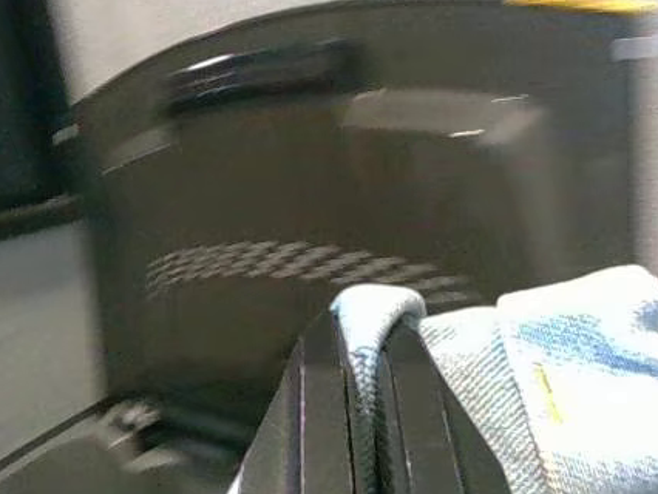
Give me the range from the camera to the surface at <391, 411>. Measure in millimeters. A rough figure will do.
About 79 mm from the camera.

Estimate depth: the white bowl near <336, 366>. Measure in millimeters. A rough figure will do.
I can't find the white bowl in this picture.

Where in the image can you see the cloth?
<590, 394>

How distant is the surface at <111, 422> from the surface at <400, 477>? Measure in millimeters. A rough figure will do.
503 mm

